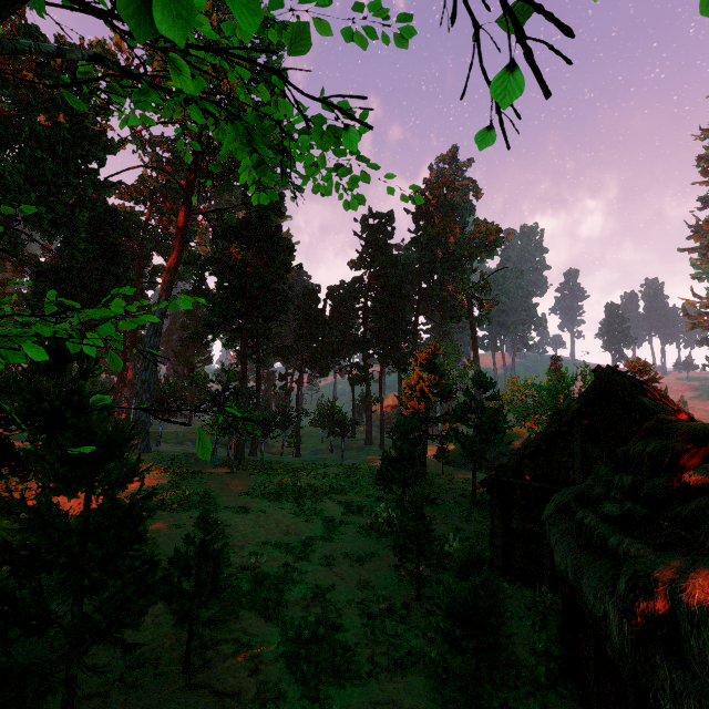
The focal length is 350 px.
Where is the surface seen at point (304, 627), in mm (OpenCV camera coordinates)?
(-1465, 7938, 10305)

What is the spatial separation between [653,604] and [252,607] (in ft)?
36.6

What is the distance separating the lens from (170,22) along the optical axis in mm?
2080

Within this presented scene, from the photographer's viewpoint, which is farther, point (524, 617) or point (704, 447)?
point (524, 617)

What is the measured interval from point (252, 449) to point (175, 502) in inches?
788

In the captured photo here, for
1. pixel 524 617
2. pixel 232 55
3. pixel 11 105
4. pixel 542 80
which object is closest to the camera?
pixel 542 80

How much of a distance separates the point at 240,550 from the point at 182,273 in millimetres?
44978

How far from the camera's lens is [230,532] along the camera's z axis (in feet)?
58.1

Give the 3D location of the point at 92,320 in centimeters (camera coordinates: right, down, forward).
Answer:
(-2654, -342, 3591)

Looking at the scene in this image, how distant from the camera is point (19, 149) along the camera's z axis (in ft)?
97.8

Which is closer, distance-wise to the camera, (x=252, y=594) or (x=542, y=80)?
(x=542, y=80)

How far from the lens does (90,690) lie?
26.1 ft

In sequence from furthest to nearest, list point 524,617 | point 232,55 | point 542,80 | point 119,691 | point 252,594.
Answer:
point 252,594 > point 524,617 > point 119,691 > point 232,55 > point 542,80

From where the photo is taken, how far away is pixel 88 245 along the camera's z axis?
113 feet

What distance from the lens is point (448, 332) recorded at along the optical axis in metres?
67.1

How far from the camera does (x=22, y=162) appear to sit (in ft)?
105

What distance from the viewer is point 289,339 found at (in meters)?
69.6

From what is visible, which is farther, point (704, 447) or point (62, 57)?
point (704, 447)

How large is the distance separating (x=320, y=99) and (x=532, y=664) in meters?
13.0

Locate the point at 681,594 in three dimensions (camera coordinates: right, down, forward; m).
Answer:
(3.89, 2.85, 4.21)

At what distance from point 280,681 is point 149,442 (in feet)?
87.5

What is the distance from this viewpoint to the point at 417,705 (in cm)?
795

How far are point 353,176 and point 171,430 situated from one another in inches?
2122
